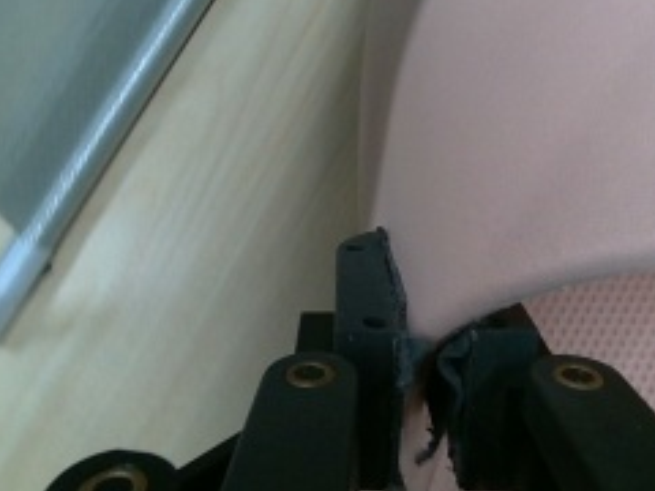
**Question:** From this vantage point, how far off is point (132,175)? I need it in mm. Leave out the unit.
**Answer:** 181

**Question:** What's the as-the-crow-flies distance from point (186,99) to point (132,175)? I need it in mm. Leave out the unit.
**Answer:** 28

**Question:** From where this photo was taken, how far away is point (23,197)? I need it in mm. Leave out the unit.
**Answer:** 177

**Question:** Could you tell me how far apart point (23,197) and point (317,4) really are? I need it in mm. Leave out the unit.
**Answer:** 103

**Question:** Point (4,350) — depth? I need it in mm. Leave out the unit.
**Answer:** 184

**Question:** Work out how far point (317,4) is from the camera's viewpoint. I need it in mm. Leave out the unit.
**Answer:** 177

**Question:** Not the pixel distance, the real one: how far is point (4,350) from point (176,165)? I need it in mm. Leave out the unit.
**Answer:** 77

